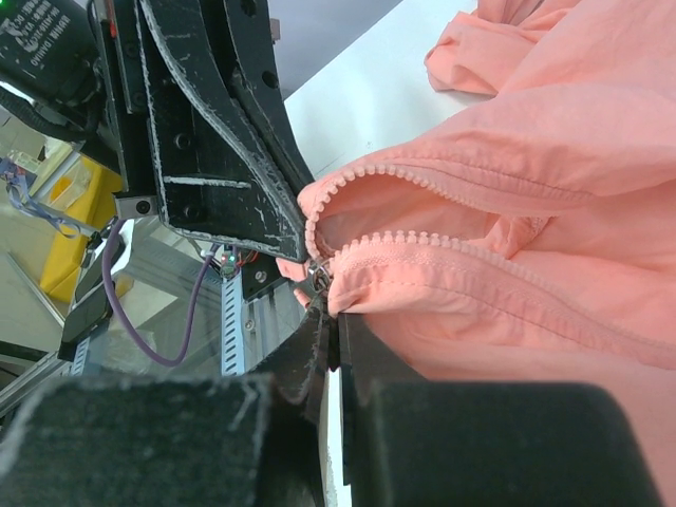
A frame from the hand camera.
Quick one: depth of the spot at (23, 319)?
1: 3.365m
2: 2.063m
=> 2
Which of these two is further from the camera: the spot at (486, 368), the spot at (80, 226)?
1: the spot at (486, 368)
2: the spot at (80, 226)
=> 2
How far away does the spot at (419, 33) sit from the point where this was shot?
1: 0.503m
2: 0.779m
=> 1
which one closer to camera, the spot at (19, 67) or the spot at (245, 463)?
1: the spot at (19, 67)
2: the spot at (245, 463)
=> 2
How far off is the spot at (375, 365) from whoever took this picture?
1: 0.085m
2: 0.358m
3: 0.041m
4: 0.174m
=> 1
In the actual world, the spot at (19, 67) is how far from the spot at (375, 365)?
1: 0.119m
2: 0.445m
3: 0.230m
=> 3
